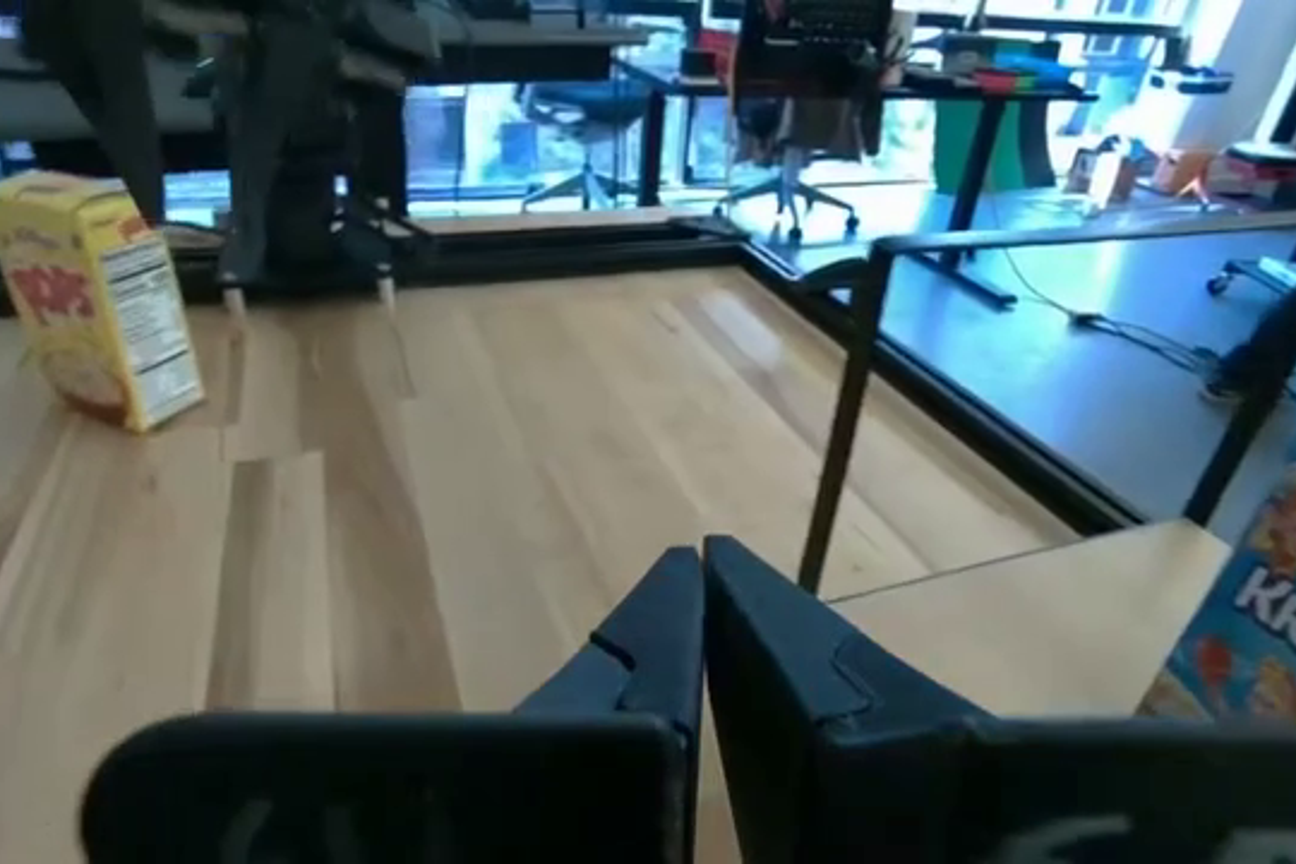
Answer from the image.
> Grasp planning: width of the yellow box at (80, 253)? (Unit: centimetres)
8.6 centimetres
